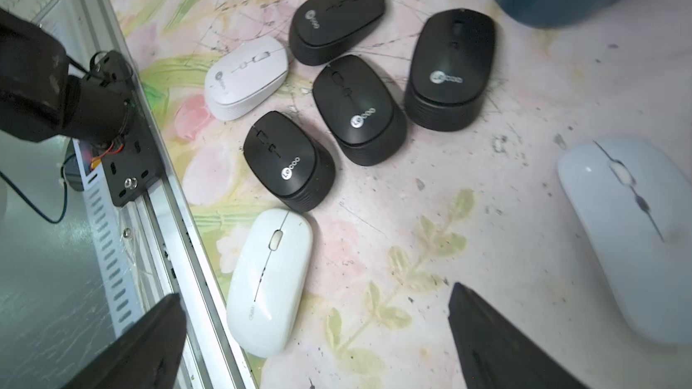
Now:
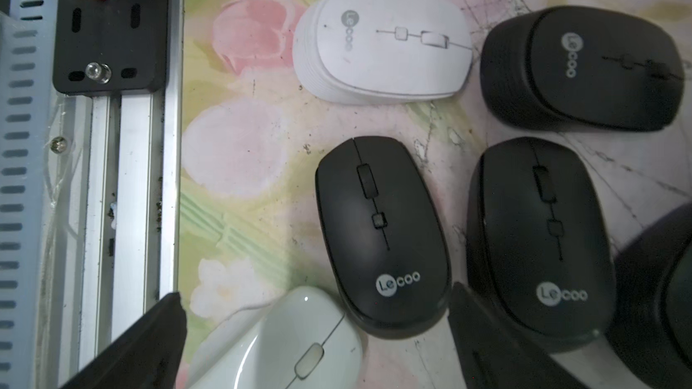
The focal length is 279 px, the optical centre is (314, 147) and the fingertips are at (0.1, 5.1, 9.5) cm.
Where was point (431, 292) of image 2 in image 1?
[308, 161]
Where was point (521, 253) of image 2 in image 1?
[337, 114]
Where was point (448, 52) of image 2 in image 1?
[271, 56]
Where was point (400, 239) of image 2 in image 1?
[284, 149]
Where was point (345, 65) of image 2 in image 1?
[227, 95]
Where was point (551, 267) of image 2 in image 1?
[351, 109]
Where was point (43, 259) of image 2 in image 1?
[139, 295]
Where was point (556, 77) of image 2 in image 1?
[314, 31]
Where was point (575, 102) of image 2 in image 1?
[332, 33]
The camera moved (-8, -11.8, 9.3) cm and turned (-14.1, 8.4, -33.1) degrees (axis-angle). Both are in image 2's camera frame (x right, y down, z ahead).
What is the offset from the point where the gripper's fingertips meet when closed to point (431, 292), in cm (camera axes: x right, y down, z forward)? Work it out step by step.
Match in image 1: (308, 161)
Lens distortion: small
With the camera's turn undone = (308, 161) rotated by (14.1, -8.4, 33.1) degrees = (281, 77)
Shift in y = 77 - 292 = -215 px
Pixels from centre = 77 - 147 = -70 px
Depth = (focal length · move down - pixels from centre · move ahead) / shift = (279 · (-11.8) - (-70) · 9.3) / (-215) = (-3292.2 - (-651)) / (-215) = -2641.2 / (-215) = 12.3 cm
Right of the camera ≈ 5.2 cm
Down from the camera ≈ 6.0 cm
From the fingertips = (right, down, depth) - fingertips = (5.2, 6.0, 12.3) - (0.1, 5.1, 9.5) = (5.1, 0.9, 2.8) cm
Between the fingers? no
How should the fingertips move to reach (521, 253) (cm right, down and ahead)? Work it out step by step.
Match in image 1: (337, 114)
Lens distortion: small
With the camera's turn undone = (337, 114) rotated by (14.1, -8.4, 33.1) degrees = (333, 53)
Shift in y = 53 - 253 = -200 px
Pixels from centre = 53 - 147 = -94 px
Depth = (focal length · move down - pixels from centre · move ahead) / shift = (279 · (-11.8) - (-94) · 9.3) / (-200) = (-3292.2 - (-874.2)) / (-200) = -2418 / (-200) = 12.1 cm
Right of the camera ≈ 9.0 cm
Down from the camera ≈ 4.3 cm
From the fingertips = (right, down, depth) - fingertips = (9.0, 4.3, 12.1) - (0.1, 5.1, 9.5) = (8.9, -0.8, 2.6) cm
Between the fingers? no
